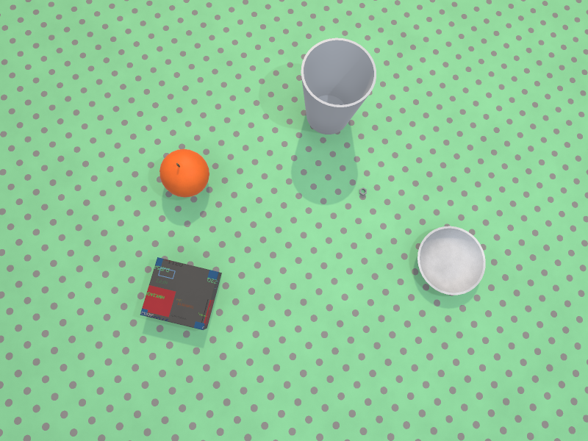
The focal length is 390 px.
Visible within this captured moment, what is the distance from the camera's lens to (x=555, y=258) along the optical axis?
551mm

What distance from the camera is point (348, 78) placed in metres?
0.53

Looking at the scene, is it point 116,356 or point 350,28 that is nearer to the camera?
point 116,356

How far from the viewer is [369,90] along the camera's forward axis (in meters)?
0.46

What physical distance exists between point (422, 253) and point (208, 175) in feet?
1.02

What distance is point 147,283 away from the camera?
526 mm

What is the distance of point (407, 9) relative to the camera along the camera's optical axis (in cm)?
61.5

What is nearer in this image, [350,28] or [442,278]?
[442,278]

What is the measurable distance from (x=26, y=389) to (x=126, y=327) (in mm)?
142

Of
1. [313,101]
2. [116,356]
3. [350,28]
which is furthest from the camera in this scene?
[350,28]

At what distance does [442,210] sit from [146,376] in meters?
0.46

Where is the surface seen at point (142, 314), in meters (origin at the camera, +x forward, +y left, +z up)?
(0.490, 0.192, -0.119)

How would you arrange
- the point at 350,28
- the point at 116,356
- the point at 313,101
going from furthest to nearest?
the point at 350,28 > the point at 116,356 > the point at 313,101

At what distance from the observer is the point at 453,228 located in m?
0.53

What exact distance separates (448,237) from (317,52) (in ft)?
1.00

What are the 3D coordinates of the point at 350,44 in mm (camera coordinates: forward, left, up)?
(477, -70, 217)

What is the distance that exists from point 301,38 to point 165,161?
289 millimetres

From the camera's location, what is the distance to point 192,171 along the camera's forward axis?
498 millimetres

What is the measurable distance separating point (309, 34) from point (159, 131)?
274 mm

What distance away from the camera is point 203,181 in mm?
514

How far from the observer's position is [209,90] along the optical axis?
1.901 feet

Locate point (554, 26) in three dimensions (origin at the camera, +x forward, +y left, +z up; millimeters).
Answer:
(619, -417, 310)

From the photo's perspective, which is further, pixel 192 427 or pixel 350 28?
pixel 350 28
